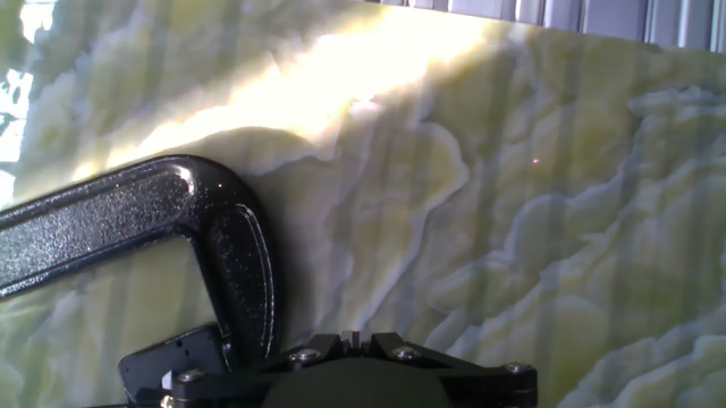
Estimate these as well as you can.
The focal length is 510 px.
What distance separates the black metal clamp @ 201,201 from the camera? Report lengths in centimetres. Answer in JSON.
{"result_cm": 27.7}

